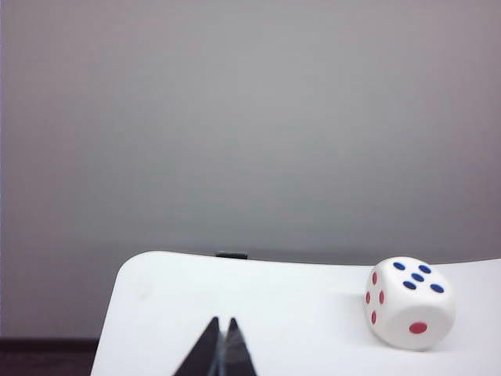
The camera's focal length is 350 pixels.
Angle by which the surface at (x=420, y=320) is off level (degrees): 89
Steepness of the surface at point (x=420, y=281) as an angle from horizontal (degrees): 2
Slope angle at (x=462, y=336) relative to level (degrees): 0
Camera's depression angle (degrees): 29
